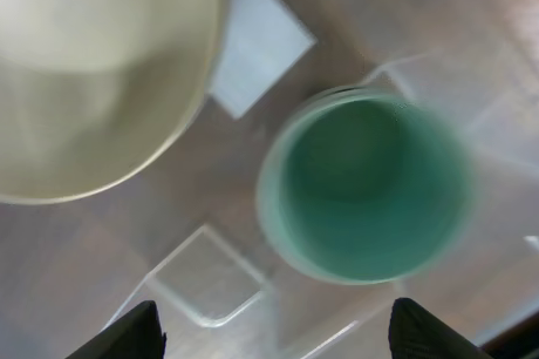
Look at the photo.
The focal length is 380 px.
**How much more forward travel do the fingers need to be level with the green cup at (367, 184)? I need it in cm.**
14.2 cm in the pointing direction.

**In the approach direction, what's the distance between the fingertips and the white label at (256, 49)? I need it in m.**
I'd say 0.188 m.

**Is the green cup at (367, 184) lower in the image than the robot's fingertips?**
No.

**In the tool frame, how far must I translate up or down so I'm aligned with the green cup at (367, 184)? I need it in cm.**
The TCP, moving up or down in the gripper's frame to center on the green cup at (367, 184), needs to go 3.1 cm down.

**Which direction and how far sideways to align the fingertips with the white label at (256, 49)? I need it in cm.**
About 1.5 cm to the left.

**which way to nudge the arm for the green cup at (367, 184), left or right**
Right.

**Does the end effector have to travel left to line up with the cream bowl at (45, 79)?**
Yes.

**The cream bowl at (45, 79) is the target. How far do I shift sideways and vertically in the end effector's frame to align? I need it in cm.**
Go 14.4 cm to the left and 2.9 cm up.

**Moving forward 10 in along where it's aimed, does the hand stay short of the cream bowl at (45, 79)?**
No.

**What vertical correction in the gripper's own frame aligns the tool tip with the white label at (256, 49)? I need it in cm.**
It's 4.3 cm up.

